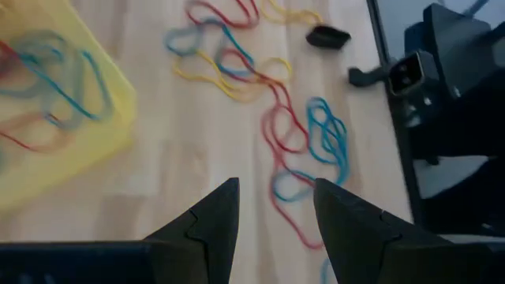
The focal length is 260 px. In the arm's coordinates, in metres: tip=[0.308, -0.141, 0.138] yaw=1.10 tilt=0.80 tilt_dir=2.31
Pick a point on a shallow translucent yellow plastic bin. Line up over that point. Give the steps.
Shallow translucent yellow plastic bin: pixel (32, 170)
Where the gripper would land: (215, 219)
Gap right in the image ≈ -0.142 m
Gap up in the image ≈ 0.031 m
Image right, in the arm's axes = (cos(yaw), sin(yaw)) = (cos(1.10), sin(1.10)) = (0.454, 0.891)
Image up, in the arm's axes = (-sin(yaw), cos(yaw)) = (-0.891, 0.454)
Move = gap right × image right + gap up × image up = -0.142 × (0.454, 0.891) + 0.031 × (-0.891, 0.454) = (-0.092, -0.112) m
New position = tip + move = (0.308, -0.141) + (-0.092, -0.112) = (0.216, -0.253) m
Length of the move = √((-0.092)² + (-0.112)²) = 0.145 m
Lined up to begin with (within 0.02 m)? 0.145 ≥ 0.02, so no
